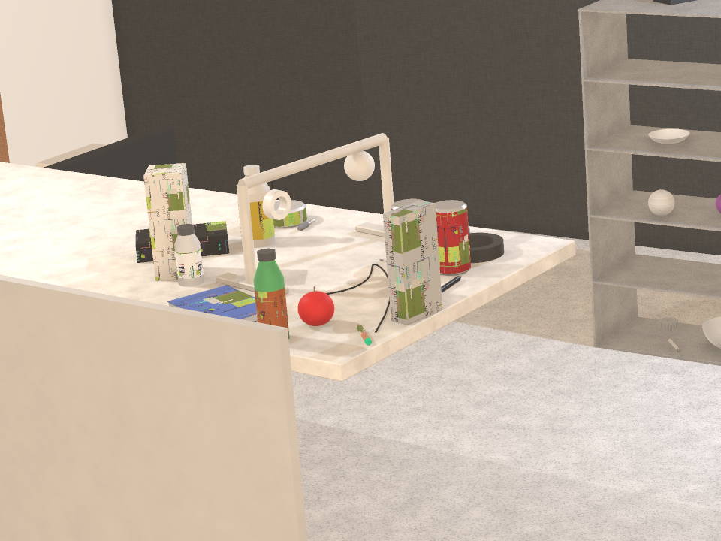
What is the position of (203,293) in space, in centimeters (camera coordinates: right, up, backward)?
(-27.6, -4.0, -359.0)

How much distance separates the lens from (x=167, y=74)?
7.02m

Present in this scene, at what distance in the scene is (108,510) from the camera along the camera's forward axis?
345.0 cm

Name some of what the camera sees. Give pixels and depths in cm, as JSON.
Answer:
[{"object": "bottle", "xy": [269, 291], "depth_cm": 332.2}, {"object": "can", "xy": [453, 237], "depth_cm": 359.3}]

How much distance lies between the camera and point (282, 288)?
333.4 cm

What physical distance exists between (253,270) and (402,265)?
369mm

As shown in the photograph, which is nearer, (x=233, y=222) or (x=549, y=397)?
(x=233, y=222)

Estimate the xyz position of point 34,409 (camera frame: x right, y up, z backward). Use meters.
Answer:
(-0.556, -0.237, -3.492)

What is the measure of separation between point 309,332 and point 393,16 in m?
3.17

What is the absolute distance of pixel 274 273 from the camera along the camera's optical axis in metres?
3.32

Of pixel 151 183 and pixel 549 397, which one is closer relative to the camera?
pixel 151 183

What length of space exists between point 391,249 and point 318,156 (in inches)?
15.47

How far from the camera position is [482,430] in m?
4.89

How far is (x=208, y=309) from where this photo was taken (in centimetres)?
350.5

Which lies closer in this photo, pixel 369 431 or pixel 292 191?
pixel 369 431

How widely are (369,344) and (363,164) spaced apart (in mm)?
547

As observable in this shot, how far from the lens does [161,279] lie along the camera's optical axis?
372.3 cm

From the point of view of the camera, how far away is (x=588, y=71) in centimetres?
516.5
